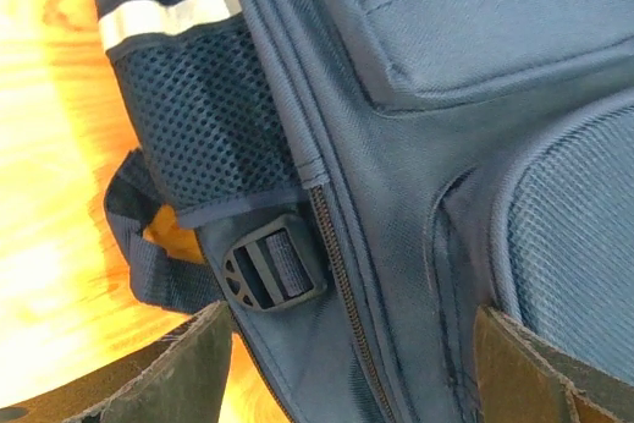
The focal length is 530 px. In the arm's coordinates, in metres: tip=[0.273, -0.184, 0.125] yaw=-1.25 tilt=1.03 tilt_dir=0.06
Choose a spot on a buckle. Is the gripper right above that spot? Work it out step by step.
Buckle: at (268, 273)
Where the gripper would land: (254, 309)
Gap right in the image ≈ -0.016 m, after correcting for the viewing angle (in raw pixels, the point is right of the landing spot)
Gap up in the image ≈ 0.014 m
Image right, in the arm's axes = (cos(yaw), sin(yaw)) = (cos(-1.25), sin(-1.25)) = (0.315, -0.949)
Image up, in the arm's axes = (-sin(yaw), cos(yaw)) = (0.949, 0.315)
Move = gap right × image right + gap up × image up = -0.016 × (0.315, -0.949) + 0.014 × (0.949, 0.315) = (0.008, 0.020) m
New position = tip + move = (0.273, -0.184) + (0.008, 0.020) = (0.281, -0.164) m
Distance to move = √(0.008² + 0.020²) = 0.022 m
Lined up (within 0.02 m)? 0.022 ≥ 0.02, so no
